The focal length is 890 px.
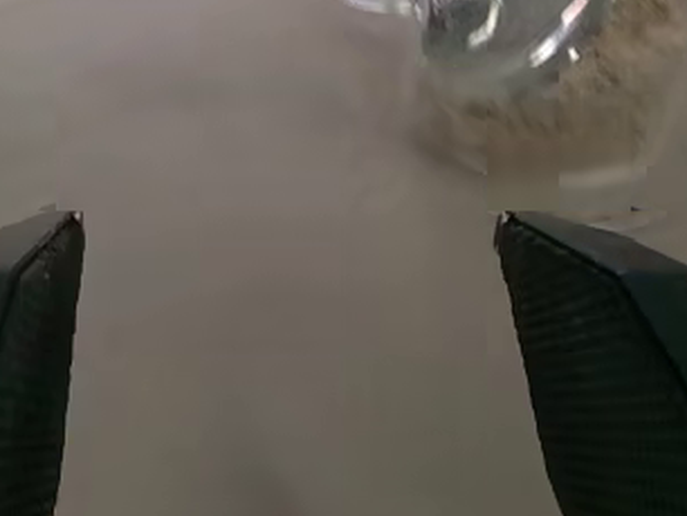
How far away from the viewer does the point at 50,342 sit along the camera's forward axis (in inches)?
3.12

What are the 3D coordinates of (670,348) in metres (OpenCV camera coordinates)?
(0.025, 0.007, 0.074)

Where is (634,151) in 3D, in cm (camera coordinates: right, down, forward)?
(6.1, -2.3, 19.6)

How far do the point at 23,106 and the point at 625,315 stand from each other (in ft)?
0.542

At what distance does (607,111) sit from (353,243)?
0.199 ft

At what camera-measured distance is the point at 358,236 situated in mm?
175

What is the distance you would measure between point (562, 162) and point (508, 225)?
8.9 centimetres

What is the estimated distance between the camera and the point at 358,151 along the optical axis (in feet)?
0.644

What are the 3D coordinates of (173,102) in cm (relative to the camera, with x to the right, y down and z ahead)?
(-4.0, -3.8, 20.7)

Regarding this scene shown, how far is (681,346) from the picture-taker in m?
0.074

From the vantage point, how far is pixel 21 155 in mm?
188

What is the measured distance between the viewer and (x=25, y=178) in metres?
0.182

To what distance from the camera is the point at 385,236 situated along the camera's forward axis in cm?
17.6

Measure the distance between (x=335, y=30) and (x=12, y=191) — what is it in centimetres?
9.9

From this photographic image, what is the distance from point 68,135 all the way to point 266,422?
96 millimetres

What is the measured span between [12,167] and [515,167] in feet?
0.355

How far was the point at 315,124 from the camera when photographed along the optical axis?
0.203 metres

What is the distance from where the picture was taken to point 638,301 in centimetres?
7.8
